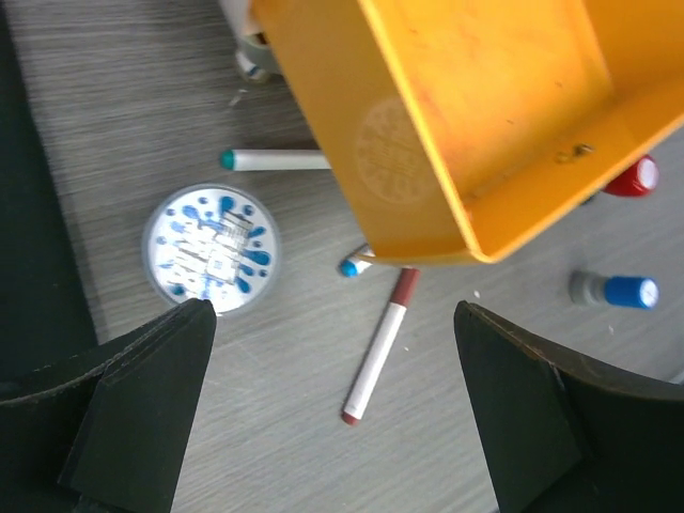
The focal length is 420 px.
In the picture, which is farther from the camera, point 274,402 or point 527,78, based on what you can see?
point 274,402

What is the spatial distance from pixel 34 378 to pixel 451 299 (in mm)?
301

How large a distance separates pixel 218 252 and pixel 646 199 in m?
0.472

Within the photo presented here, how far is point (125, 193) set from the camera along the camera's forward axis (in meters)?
0.241

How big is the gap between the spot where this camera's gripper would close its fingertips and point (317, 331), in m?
0.147

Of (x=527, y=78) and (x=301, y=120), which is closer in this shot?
(x=527, y=78)

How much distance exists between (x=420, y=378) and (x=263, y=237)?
0.190 m

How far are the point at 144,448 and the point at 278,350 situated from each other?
0.602 feet

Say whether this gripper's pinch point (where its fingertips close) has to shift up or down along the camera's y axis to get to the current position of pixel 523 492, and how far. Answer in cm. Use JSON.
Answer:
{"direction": "down", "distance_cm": 3.5}

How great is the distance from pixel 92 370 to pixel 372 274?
23.8 cm

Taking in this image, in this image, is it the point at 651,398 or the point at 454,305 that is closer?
the point at 651,398

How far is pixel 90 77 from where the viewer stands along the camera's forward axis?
0.233 metres

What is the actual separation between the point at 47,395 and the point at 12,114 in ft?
0.687

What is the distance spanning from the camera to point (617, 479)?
6.6 cm

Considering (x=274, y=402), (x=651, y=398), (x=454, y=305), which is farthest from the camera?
(x=454, y=305)

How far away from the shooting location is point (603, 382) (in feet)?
0.248

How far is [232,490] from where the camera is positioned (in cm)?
26.8

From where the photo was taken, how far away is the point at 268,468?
0.913 feet

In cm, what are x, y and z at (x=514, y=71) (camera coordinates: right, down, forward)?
(9.6, -10.5, 23.3)

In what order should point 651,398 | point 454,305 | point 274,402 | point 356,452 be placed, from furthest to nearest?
point 454,305 → point 356,452 → point 274,402 → point 651,398

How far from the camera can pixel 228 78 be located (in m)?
0.265

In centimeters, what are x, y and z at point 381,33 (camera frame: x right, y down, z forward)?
(1.1, -6.3, 11.6)

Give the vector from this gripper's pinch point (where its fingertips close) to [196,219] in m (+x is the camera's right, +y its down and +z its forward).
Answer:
(-0.064, -0.036, 0.042)

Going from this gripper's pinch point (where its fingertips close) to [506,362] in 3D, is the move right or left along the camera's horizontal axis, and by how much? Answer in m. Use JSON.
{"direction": "right", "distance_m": 0.044}

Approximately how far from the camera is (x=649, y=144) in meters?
0.165

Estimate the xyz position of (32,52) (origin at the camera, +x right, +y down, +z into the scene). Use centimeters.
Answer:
(-16.6, -11.0, 22.2)

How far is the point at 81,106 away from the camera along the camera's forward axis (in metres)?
0.231
